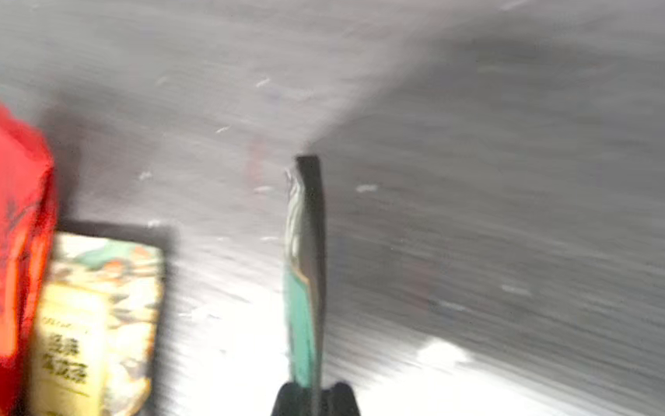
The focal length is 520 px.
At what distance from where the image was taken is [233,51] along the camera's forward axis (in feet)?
0.574

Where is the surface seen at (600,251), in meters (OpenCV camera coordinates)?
(0.071, 0.009, 0.143)

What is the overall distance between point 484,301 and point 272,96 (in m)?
0.088

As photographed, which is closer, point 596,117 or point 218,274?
point 596,117

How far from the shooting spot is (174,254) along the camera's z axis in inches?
7.42

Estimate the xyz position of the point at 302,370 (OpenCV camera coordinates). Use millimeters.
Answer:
(-5, 27, 103)

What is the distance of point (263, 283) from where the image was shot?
177mm

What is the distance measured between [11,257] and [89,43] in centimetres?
7.8

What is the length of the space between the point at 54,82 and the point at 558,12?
186mm

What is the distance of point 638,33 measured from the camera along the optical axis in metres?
0.134

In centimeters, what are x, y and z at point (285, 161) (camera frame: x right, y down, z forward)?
(-1.6, -1.5, 17.1)

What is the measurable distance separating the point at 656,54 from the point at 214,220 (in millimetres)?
141

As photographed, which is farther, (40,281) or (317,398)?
(40,281)

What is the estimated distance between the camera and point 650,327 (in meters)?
0.141

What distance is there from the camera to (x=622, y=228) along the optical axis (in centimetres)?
14.0

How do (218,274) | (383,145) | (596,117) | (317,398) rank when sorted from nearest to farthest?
(317,398) → (596,117) → (383,145) → (218,274)

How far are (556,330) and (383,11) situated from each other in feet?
0.322

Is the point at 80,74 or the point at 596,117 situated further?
the point at 80,74

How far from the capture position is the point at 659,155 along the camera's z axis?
136 mm

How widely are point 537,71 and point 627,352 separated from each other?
0.072 m

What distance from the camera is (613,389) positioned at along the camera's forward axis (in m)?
0.145

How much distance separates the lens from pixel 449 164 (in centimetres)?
15.4

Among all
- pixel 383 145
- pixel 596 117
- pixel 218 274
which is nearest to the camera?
pixel 596 117
